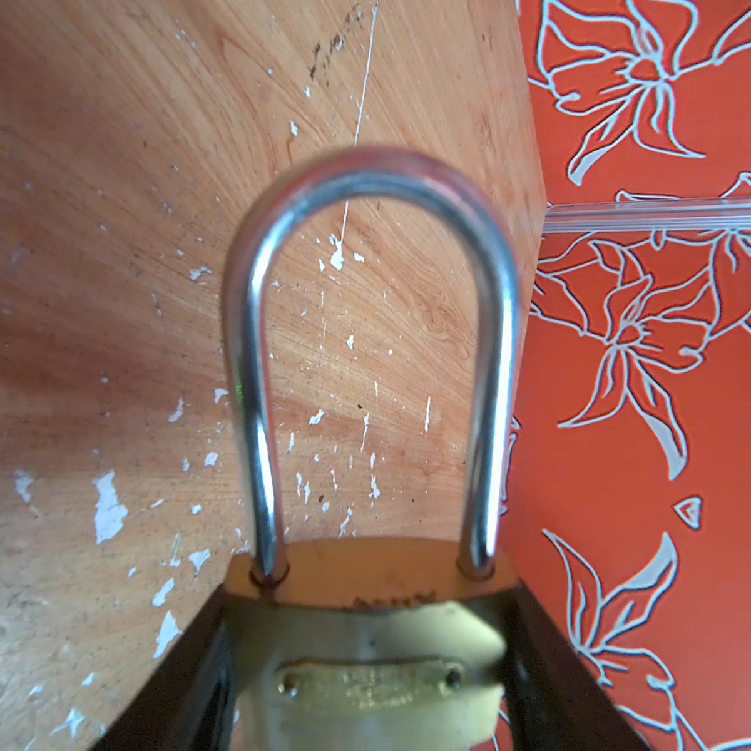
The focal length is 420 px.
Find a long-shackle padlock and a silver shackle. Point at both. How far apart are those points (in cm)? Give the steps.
Long-shackle padlock: at (367, 624), depth ≈ 7.4 cm
Silver shackle: at (367, 170), depth ≈ 5.7 cm
Difference in the image plane ≈ 6.7 cm
Depth difference = 7.4 - 5.7 = 1.7 cm
Straight-line distance = sqrt(difference in the image plane^2 + depth difference^2) = sqrt(6.7^2 + 1.7^2) = 6.9 cm
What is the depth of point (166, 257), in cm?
13.4
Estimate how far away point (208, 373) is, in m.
0.153
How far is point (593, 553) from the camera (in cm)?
65.6
